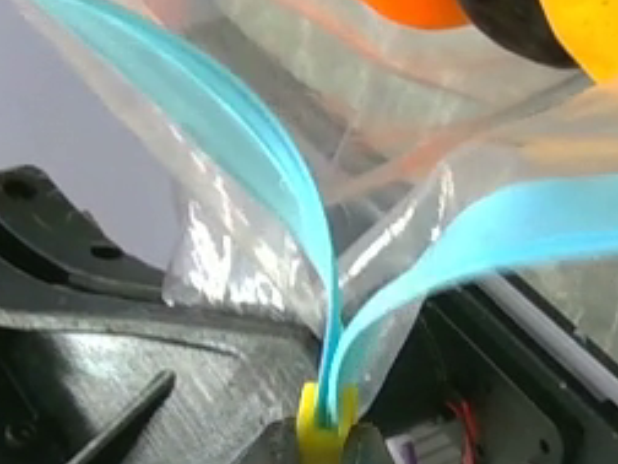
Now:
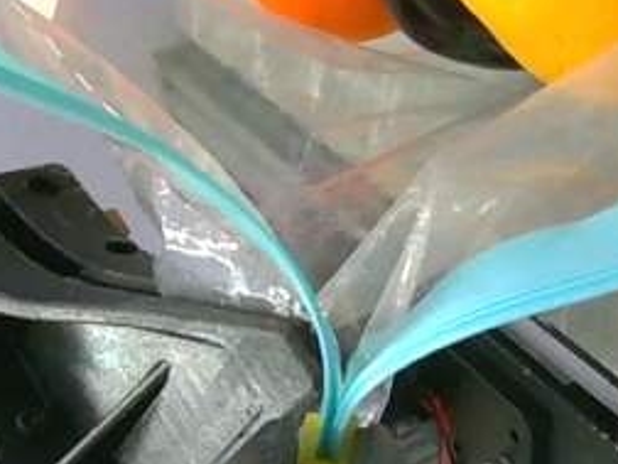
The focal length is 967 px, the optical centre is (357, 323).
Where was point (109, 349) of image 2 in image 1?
moved
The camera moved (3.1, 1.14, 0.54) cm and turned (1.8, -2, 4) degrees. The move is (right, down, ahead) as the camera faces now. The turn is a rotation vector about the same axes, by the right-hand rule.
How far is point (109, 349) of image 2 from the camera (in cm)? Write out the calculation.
Match in image 1: it moved, so can't triangulate
Estimated depth ≈ 18.5 cm
